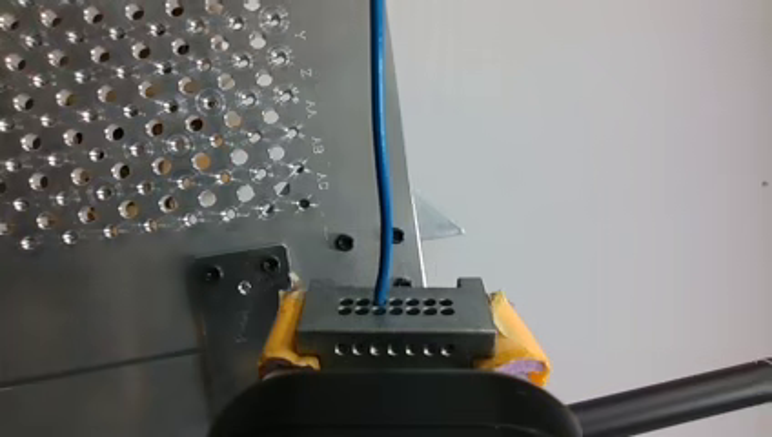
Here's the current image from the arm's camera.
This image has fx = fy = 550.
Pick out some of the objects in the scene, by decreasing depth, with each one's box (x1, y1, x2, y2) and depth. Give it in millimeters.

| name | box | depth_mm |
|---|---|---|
| black rod | [570, 359, 772, 437] | 389 |
| black metal bracket | [188, 246, 291, 415] | 296 |
| perforated metal plate | [0, 0, 422, 424] | 288 |

